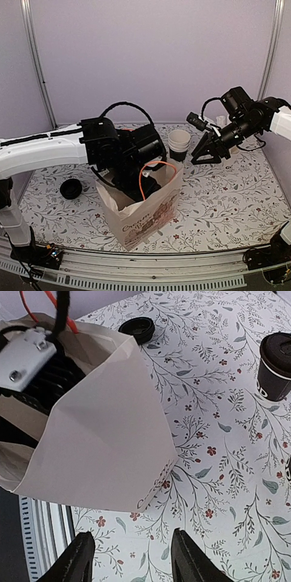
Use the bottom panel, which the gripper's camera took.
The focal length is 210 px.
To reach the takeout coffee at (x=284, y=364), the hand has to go right.
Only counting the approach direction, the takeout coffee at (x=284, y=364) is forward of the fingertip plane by 18.3 cm.
